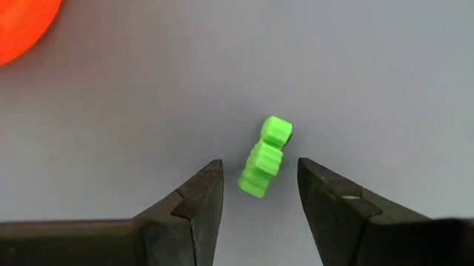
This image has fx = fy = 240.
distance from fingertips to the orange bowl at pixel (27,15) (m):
0.11
